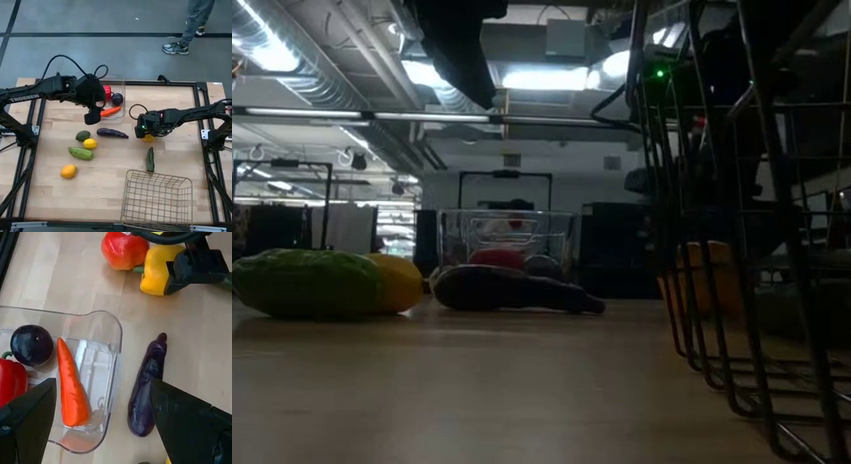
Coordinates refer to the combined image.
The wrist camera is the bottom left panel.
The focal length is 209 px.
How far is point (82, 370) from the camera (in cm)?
35.1
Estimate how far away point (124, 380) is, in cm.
33.7
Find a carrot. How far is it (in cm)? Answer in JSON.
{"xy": [71, 386], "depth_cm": 31.3}
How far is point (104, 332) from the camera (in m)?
0.36
